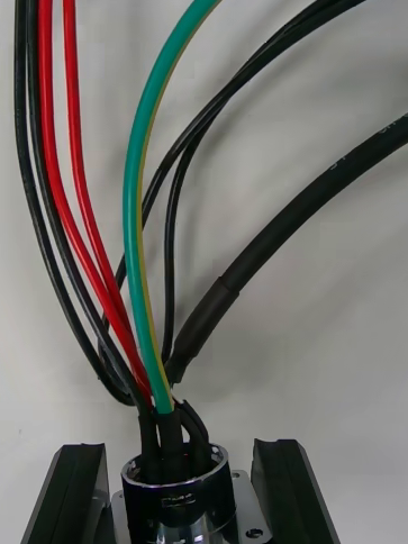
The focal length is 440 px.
Question: Give the depth of the spot at x=381, y=509 relative to the camera.
Answer: Approximately 0.128 m.

Question: Is the separation between the spot at x=242, y=160 and the camera under 0.05 m? True or false?
Answer: False.

Question: How far away does the spot at x=359, y=25 sit from the point where this was shot?
Answer: I'd estimate 0.100 m.

Question: Depth to the spot at x=277, y=280, please.
Answer: It's about 0.114 m away.

Question: What's the depth to the spot at x=345, y=292?
Answer: I'd estimate 0.114 m.

Question: If I'm looking through this camera, how far away is the spot at x=318, y=226?
Answer: Looks like 0.112 m.

Question: Could you check if the spot at x=111, y=102 is closer to the camera than 0.066 m? True or false?
Answer: False.

